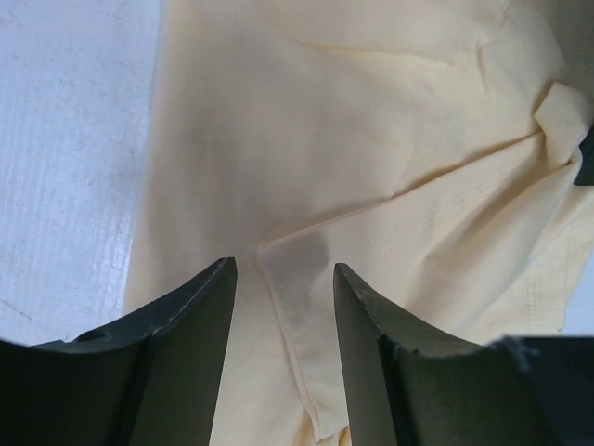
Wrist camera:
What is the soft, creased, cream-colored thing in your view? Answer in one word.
Fabric

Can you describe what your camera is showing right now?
My two dark gripper fingers are held open over a rumpled, cream-colored piece of fabric lying on a pale surface.

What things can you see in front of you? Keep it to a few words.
Cream fabric, pale surface, dark gripper fingers

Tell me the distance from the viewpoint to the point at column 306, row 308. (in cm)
18.0 centimetres

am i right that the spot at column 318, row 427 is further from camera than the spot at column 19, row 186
yes

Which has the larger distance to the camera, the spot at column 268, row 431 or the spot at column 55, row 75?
the spot at column 268, row 431

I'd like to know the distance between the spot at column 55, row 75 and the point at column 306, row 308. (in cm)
14.1 centimetres

